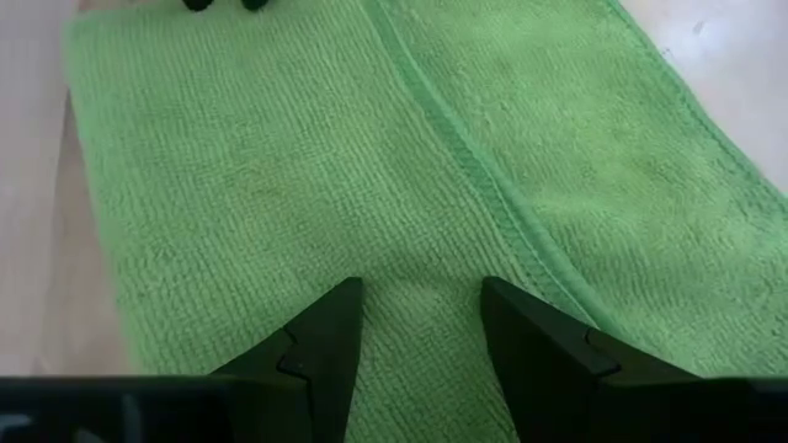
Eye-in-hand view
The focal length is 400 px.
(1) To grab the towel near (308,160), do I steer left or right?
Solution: left
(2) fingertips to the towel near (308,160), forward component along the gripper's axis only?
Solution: approximately 2.8cm
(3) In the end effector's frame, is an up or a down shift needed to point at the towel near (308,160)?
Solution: up
